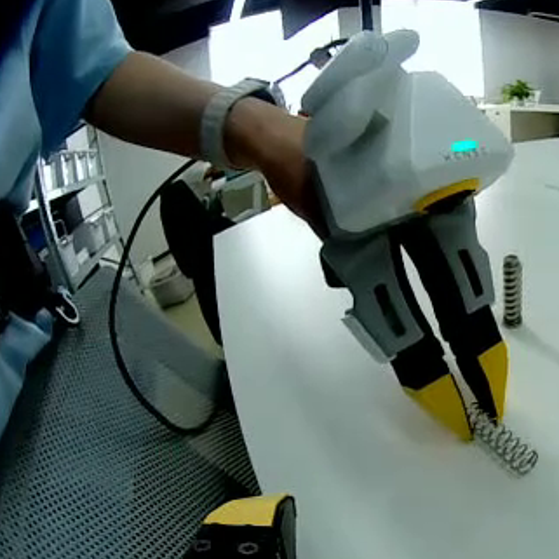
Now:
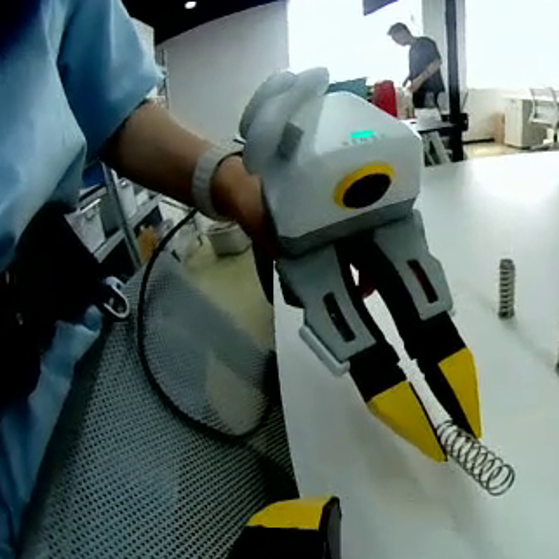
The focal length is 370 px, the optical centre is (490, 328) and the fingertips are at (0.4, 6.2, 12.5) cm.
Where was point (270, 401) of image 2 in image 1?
[221, 406]
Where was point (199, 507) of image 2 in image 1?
[156, 507]
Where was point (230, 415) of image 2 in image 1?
[180, 417]
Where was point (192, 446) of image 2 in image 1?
[145, 448]
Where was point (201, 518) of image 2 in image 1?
[158, 517]
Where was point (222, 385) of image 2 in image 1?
[170, 391]
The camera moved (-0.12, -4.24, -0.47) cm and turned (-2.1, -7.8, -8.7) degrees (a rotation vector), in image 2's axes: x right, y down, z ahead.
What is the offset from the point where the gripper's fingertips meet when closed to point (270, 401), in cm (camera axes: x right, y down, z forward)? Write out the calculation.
Match in image 1: (221, 406)
Lens distortion: too large to triangulate
Depth ≈ 29.4 cm
Right of the camera ≈ -20.2 cm
Down from the camera ≈ 6.7 cm
From the fingertips = (right, down, depth) - fingertips = (-20.2, 6.7, 29.4) - (0.4, 6.2, 12.5) = (-20.6, 0.5, 16.9) cm
Would the fingertips close on that exact spot? no
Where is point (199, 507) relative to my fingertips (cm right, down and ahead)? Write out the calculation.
Match in image 1: (156, 507)
Lens distortion: too large to triangulate
Depth ≈ 15.3 cm
Right of the camera ≈ -17.7 cm
Down from the camera ≈ 10.9 cm
From the fingertips = (right, down, depth) - fingertips = (-17.7, 10.9, 15.3) - (0.4, 6.2, 12.5) = (-18.1, 4.7, 2.8) cm
Would the fingertips close on that exact spot? no
